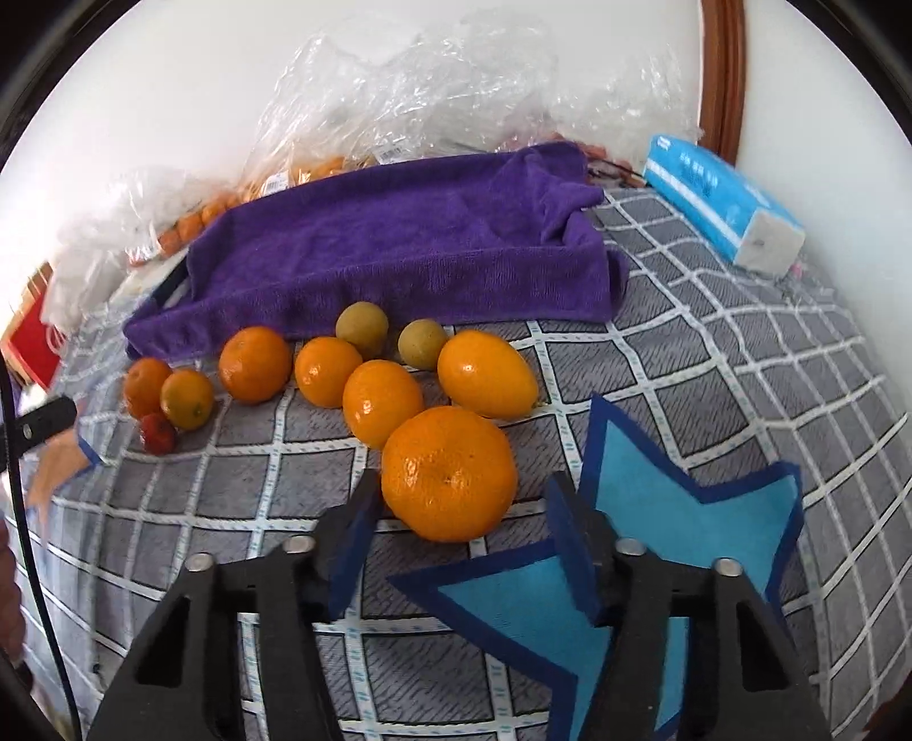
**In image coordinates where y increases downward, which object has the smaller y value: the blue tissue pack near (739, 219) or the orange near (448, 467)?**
the blue tissue pack

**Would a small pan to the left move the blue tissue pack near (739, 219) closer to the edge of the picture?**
yes

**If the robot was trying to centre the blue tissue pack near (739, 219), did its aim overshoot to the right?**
no

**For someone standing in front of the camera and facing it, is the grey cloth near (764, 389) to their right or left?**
left

